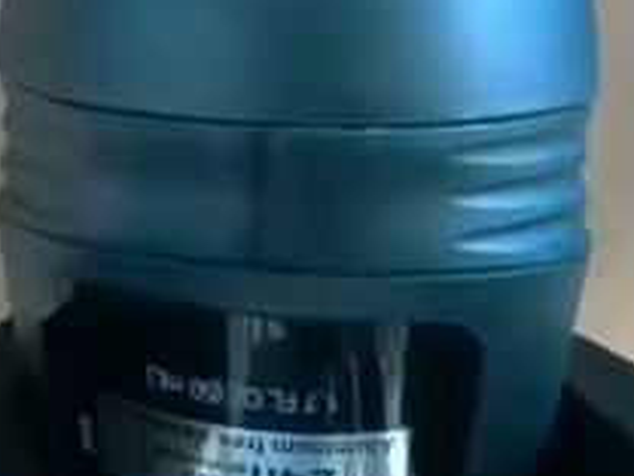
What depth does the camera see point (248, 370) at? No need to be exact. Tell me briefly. Approximately 69 millimetres.
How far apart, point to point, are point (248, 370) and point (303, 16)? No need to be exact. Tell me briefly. They're about 24 millimetres apart.
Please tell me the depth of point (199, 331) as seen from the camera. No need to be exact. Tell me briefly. 68 millimetres.
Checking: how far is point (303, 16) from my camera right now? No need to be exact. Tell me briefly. 63 millimetres from the camera.
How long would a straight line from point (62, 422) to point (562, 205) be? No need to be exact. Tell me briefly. roughly 41 millimetres
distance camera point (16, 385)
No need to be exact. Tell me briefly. Roughly 82 millimetres from the viewpoint.
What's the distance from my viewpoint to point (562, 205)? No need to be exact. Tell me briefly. It's about 72 millimetres away.
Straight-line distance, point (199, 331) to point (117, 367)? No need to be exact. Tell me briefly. It comes to 8 millimetres.
